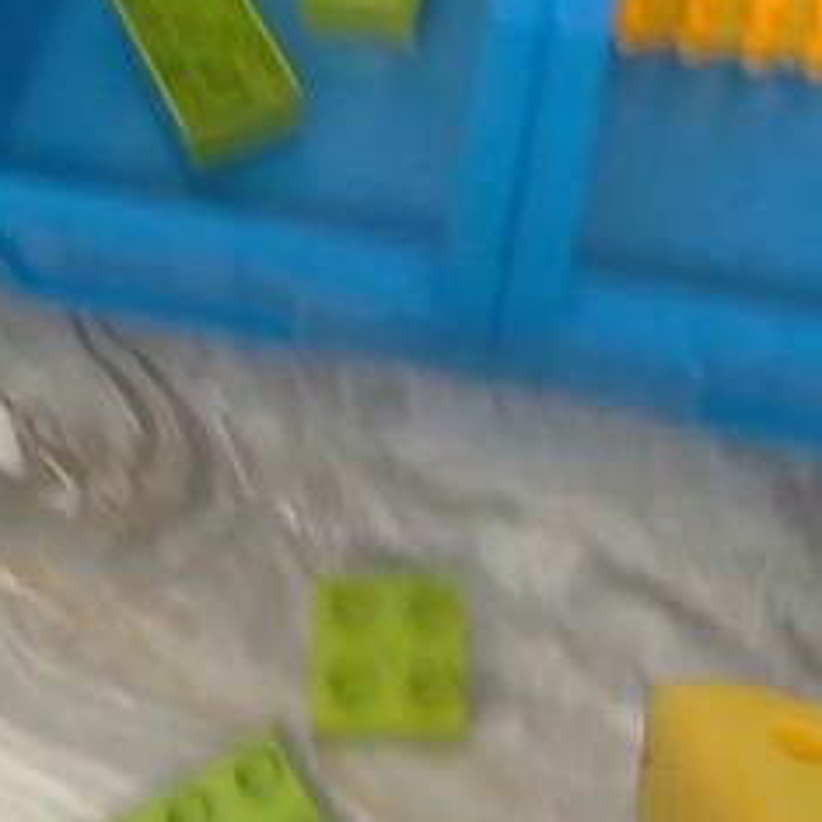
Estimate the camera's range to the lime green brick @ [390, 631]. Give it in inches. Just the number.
11.1
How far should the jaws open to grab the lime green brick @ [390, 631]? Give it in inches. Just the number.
1.2
